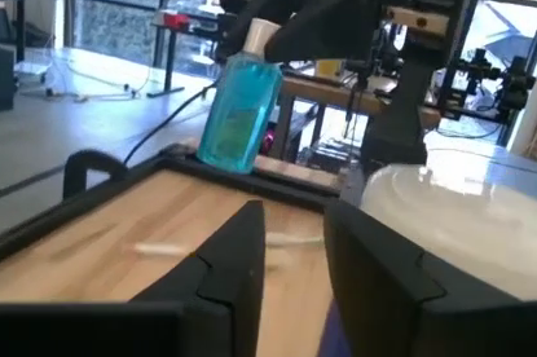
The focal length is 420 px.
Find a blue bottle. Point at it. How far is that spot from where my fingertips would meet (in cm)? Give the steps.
Where the fingertips would meet: at (298, 215), depth ≈ 11.0 cm
Blue bottle: at (238, 112), depth ≈ 24.3 cm
Forward = object depth - fingertip depth = 24.3 - 11.0 = 13.3 cm
Right of the fingertips ≈ -2.2 cm
Down from the fingertips ≈ -3.6 cm
Straight-line distance = sqrt(forward^2 + right^2 + down^2) = sqrt(13.3^2 + (-2.2)^2 + (-3.6)^2) = 14.0 cm
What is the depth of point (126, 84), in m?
4.503
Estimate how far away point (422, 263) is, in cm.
7.0
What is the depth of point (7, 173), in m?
2.377
